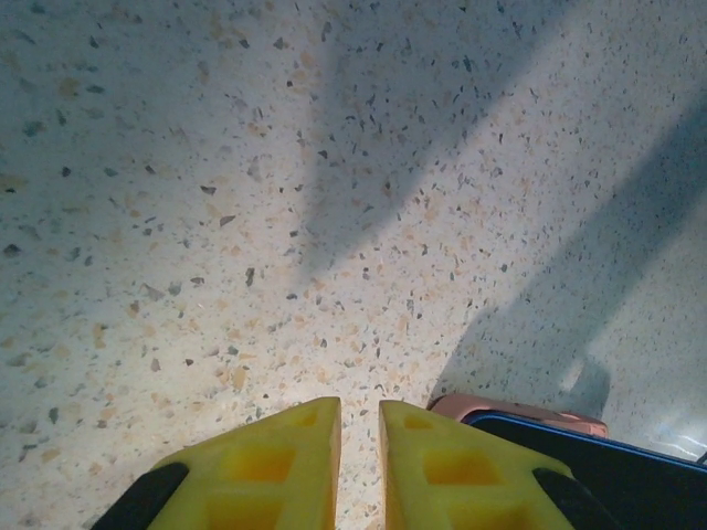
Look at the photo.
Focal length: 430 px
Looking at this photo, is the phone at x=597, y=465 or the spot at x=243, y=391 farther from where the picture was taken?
the phone at x=597, y=465
